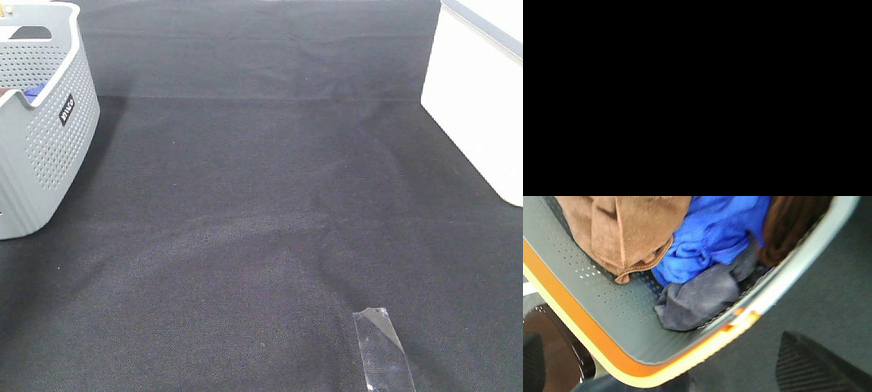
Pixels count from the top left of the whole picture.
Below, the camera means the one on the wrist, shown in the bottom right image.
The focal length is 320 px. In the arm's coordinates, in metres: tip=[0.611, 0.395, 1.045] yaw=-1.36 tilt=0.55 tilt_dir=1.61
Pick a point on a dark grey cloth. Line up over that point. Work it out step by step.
Dark grey cloth: pixel (701, 298)
Where the gripper would land: (778, 252)
Gap right in the image ≈ -0.063 m
Gap up in the image ≈ -0.053 m
Image right, in the arm's axes = (cos(yaw), sin(yaw)) = (cos(-1.36), sin(-1.36)) = (0.209, -0.978)
Image up, in the arm's axes = (-sin(yaw), cos(yaw)) = (0.978, 0.209)
Move = gap right × image right + gap up × image up = -0.063 × (0.209, -0.978) + (-0.053) × (0.978, 0.209) = (-0.065, 0.051) m
Target = tip + move = (0.611, 0.395) + (-0.065, 0.051) = (0.546, 0.446) m
Distance to move = √((-0.065)² + 0.051²) = 0.083 m
Already lined up (within 0.02 m)? 0.083 ≥ 0.02, so no
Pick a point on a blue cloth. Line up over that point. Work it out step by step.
Blue cloth: pixel (728, 214)
Where the gripper would land: (778, 252)
Gap right in the image ≈ -0.047 m
Gap up in the image ≈ 0.033 m
Image right, in the arm's axes = (cos(yaw), sin(yaw)) = (cos(-1.36), sin(-1.36)) = (0.209, -0.978)
Image up, in the arm's axes = (-sin(yaw), cos(yaw)) = (0.978, 0.209)
Move = gap right × image right + gap up × image up = -0.047 × (0.209, -0.978) + 0.033 × (0.978, 0.209) = (0.022, 0.053) m
Target = tip + move = (0.611, 0.395) + (0.022, 0.053) = (0.633, 0.448) m
Distance to move = √(0.022² + 0.053²) = 0.057 m
Already lined up (within 0.02 m)? 0.057 ≥ 0.02, so no
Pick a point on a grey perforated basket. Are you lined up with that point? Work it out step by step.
Grey perforated basket: pixel (584, 318)
Where the gripper would land: (778, 252)
Gap right in the image ≈ -0.144 m
Gap up in the image ≈ -0.062 m
Image right, in the arm's axes = (cos(yaw), sin(yaw)) = (cos(-1.36), sin(-1.36)) = (0.209, -0.978)
Image up, in the arm's axes = (-sin(yaw), cos(yaw)) = (0.978, 0.209)
Move = gap right × image right + gap up × image up = -0.144 × (0.209, -0.978) + (-0.062) × (0.978, 0.209) = (-0.091, 0.128) m
Target = tip + move = (0.611, 0.395) + (-0.091, 0.128) = (0.520, 0.523) m
Distance to move = √((-0.091)² + 0.128²) = 0.157 m
Lined up (within 0.02 m)? 0.157 ≥ 0.02, so no
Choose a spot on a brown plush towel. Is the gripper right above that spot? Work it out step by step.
Brown plush towel: pixel (630, 201)
Where the gripper would land: (778, 252)
Gap right in the image ≈ -0.131 m
Gap up in the image ≈ 0.042 m
Image right, in the arm's axes = (cos(yaw), sin(yaw)) = (cos(-1.36), sin(-1.36)) = (0.209, -0.978)
Image up, in the arm's axes = (-sin(yaw), cos(yaw)) = (0.978, 0.209)
Move = gap right × image right + gap up × image up = -0.131 × (0.209, -0.978) + 0.042 × (0.978, 0.209) = (0.014, 0.137) m
Target = tip + move = (0.611, 0.395) + (0.014, 0.137) = (0.625, 0.532) m
Distance to move = √(0.014² + 0.137²) = 0.138 m
Lined up (within 0.02 m)? 0.138 ≥ 0.02, so no
